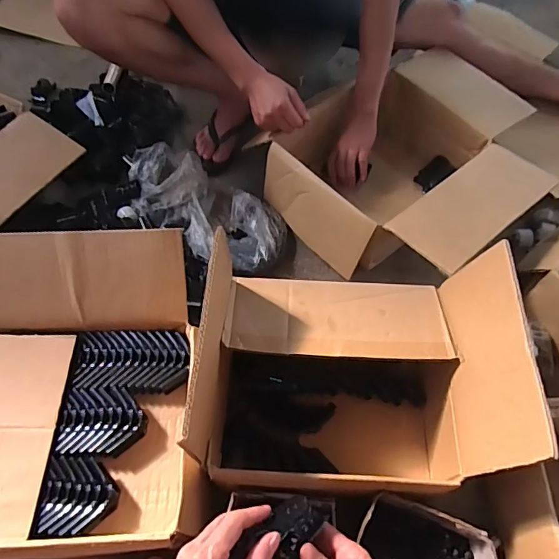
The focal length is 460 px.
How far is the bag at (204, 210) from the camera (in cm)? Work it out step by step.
Endpoints: (130, 163), (278, 259)
Physical span ≈ 34.4 cm
Span in the image = √((278 - 130)² + (259 - 163)²) = 176 px
Depth = focal length · physical span / span in the image = 460 · 34.4 / 176 = 89.9 cm
